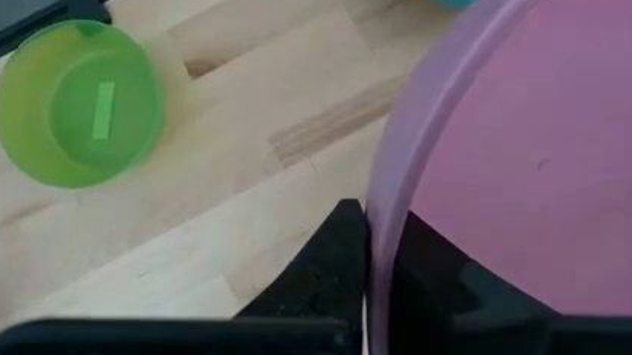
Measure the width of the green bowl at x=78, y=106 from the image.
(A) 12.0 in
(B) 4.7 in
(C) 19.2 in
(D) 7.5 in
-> B
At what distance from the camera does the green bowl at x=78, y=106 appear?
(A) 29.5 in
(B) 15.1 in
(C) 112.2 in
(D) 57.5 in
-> B
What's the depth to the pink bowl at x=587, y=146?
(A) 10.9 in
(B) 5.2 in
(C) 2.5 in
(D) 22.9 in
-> B
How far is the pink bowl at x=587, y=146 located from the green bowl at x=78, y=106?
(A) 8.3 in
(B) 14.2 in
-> B
